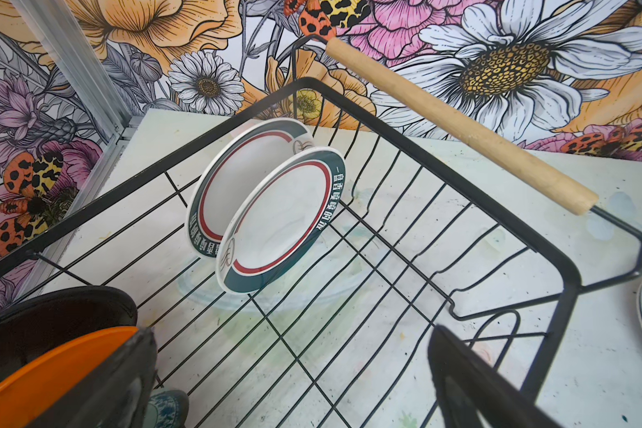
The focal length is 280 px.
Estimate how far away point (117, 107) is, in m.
0.52
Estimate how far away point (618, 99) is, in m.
0.41
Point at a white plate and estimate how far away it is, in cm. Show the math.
Location: (263, 225)
Edge pixels: (222, 286), (339, 153)
Apparent size = √((339 - 222)² + (286 - 153)²) = 177 px
Physical size ≈ 17.3 cm
Distance = focal length × physical size / apparent size = 280 × 17.3 / 177 = 27.4 cm
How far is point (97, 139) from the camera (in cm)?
51.1
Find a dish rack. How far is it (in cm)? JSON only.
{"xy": [395, 266], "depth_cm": 36.7}
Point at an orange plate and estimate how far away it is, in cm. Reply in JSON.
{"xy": [25, 394], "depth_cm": 18.0}
